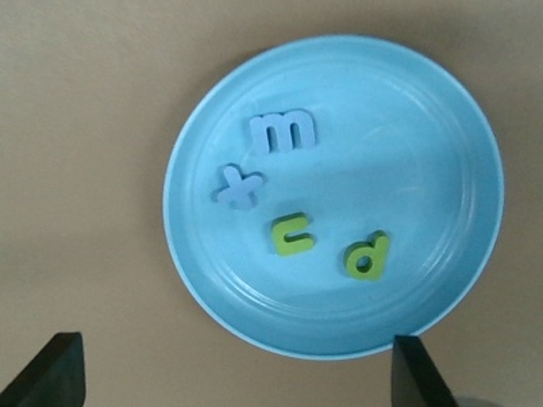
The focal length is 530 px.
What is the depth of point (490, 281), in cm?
35.2
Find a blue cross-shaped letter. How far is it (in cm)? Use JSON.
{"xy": [241, 188], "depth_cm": 31.6}
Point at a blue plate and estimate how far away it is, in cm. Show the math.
Pixel: (334, 184)
Edges: (178, 271), (486, 123)
Apparent size = √((486 - 178)² + (271 - 123)²) = 342 px
Physical size ≈ 19.7 cm
Depth = focal length · physical size / apparent size = 530 · 19.7 / 342 = 30.5 cm
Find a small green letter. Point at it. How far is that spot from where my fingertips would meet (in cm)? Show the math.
Where the fingertips would meet: at (237, 364), depth ≈ 16.4 cm
Small green letter: at (288, 225), depth ≈ 32.0 cm
Ahead = object depth - fingertip depth = 32.0 - 16.4 = 15.6 cm
Right of the fingertips ≈ 2.1 cm
Down from the fingertips ≈ -2.7 cm
Distance = √(ahead² + right² + down²) = √(15.6² + 2.1² + (-2.7)²) = 16.0 cm
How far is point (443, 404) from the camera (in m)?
0.115
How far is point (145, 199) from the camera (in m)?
0.325
